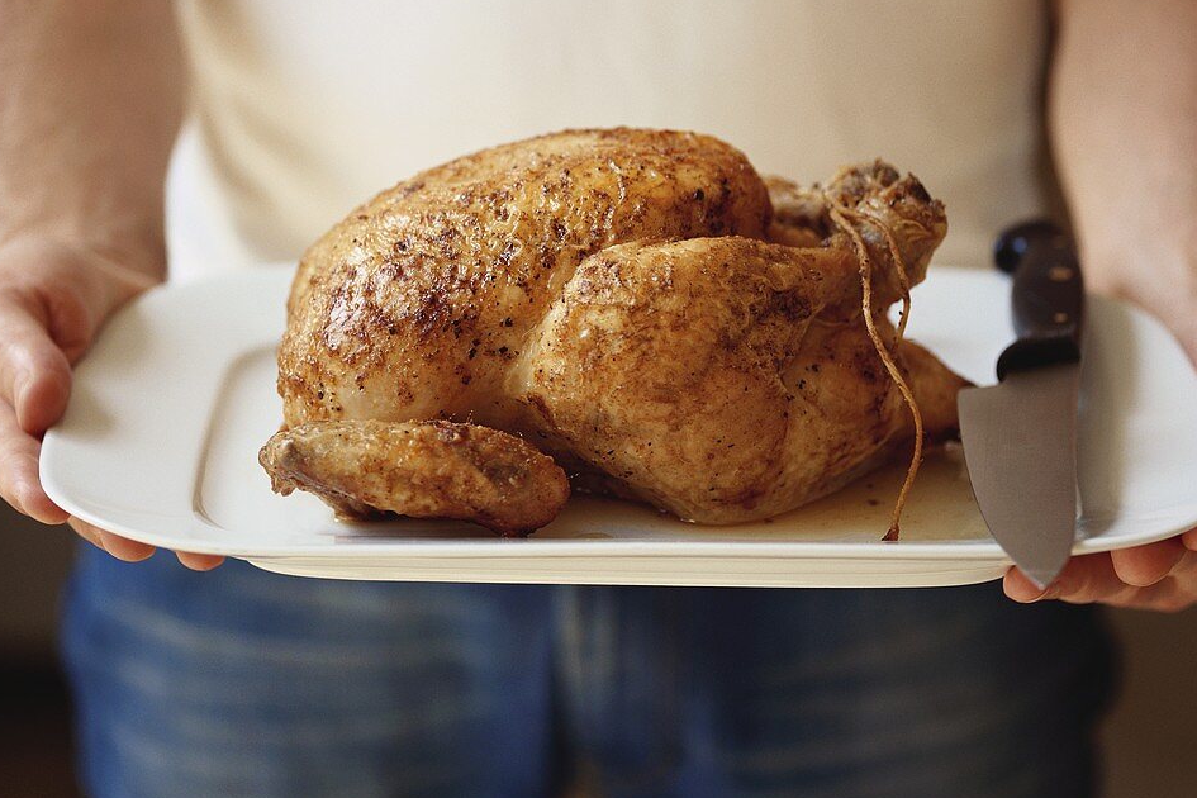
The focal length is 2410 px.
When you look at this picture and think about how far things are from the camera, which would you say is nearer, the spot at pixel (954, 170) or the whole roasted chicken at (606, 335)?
The whole roasted chicken at (606, 335) is nearer.
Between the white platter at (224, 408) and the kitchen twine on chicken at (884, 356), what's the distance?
It comes to 9.3 inches.
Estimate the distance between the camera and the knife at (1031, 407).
The camera is 32.6 inches from the knife at (1031, 407).
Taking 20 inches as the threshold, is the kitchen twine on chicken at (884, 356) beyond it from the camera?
Yep.
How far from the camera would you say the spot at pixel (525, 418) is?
31.1 inches or so.
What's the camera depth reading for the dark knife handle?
It's roughly 35.4 inches from the lens.
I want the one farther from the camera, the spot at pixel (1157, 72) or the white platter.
The spot at pixel (1157, 72) is farther.
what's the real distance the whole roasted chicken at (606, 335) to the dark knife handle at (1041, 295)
approx 8.2 inches
